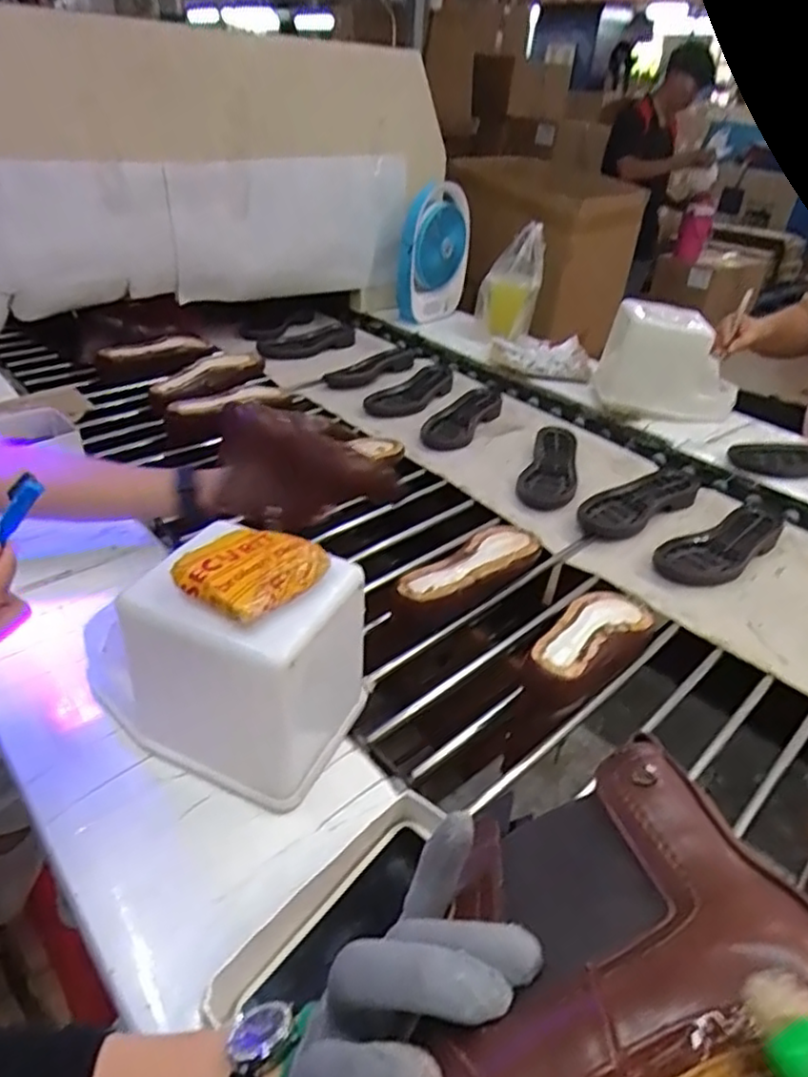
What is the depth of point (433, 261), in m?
1.663
